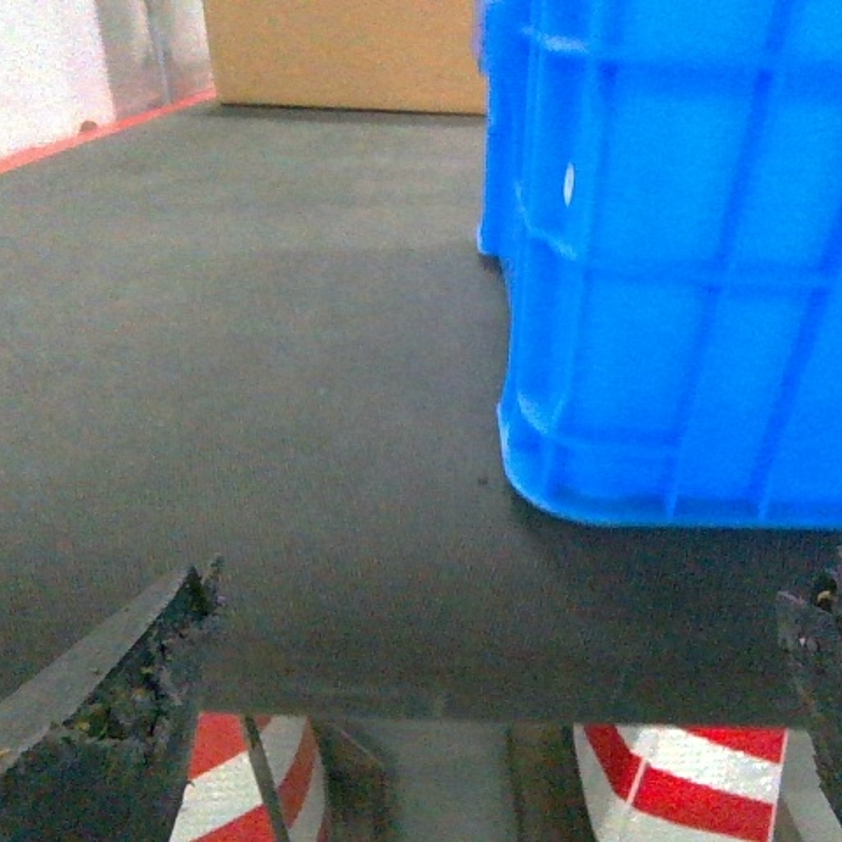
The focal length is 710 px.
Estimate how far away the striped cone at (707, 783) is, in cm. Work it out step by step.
Physical span ≈ 22.1 cm
Opposite edges: (583, 783), (779, 783)
Span in pixels = 779 - 583 = 196 px
Distance from the camera = focal length * physical span / span in pixels = 710 * 22.1 / 196 = 80.1 cm
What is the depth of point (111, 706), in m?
0.07
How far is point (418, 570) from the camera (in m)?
0.23
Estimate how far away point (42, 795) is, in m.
0.07
